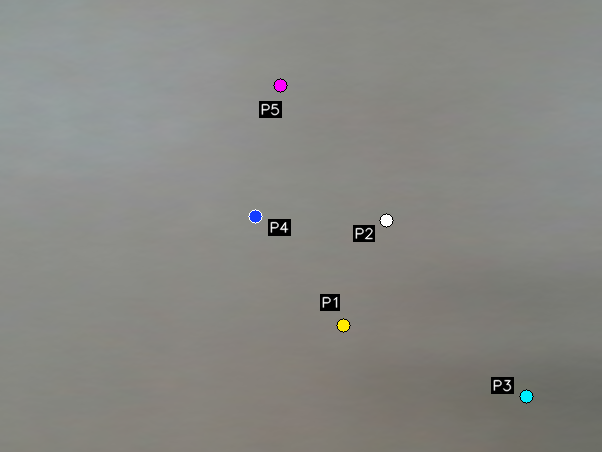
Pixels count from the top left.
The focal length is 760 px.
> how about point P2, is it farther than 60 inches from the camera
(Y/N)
N.
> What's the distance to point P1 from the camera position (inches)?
25.7 inches.
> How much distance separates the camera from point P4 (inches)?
25.4 inches.
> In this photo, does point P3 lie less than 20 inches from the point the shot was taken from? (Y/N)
N.
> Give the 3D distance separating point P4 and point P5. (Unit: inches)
4.4 inches.
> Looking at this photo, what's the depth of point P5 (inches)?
25.2 inches.
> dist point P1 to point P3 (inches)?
6.8 inches.
